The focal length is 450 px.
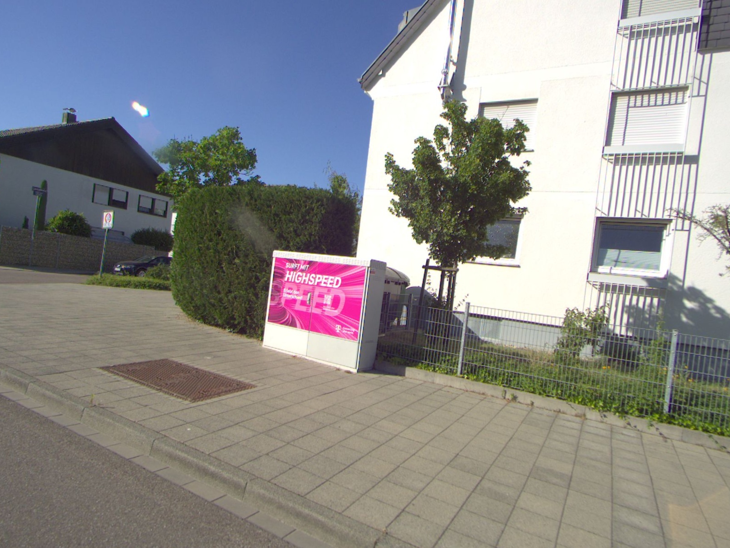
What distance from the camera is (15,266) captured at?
22269mm

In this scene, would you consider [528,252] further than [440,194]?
Yes

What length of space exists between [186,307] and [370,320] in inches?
176

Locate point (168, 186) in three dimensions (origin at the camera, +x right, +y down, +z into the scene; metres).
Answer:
(-8.16, -3.50, 18.62)

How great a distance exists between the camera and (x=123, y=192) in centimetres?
3172

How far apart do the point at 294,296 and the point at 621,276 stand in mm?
7308

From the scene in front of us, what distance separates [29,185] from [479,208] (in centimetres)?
2898

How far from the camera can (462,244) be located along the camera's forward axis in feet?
26.5

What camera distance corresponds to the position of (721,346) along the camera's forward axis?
9333 millimetres

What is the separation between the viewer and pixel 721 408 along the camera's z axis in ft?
17.4

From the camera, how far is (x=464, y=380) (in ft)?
21.1

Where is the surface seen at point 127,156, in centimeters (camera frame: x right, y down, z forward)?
(-1684, -801, 3184)

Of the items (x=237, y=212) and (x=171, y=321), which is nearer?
(x=237, y=212)

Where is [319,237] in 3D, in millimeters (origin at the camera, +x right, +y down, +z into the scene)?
(-770, -585, 7564)

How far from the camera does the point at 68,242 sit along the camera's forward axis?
2409 cm

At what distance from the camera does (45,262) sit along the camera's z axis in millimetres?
23285

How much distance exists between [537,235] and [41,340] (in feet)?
33.5

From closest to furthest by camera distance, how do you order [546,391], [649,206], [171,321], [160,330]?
[546,391] < [160,330] < [171,321] < [649,206]

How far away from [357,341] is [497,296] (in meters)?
5.89

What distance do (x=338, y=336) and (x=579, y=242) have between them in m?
6.78

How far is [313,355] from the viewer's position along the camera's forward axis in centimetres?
716

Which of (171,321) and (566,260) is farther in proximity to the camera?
(566,260)

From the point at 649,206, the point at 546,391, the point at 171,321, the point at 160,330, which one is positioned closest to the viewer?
the point at 546,391
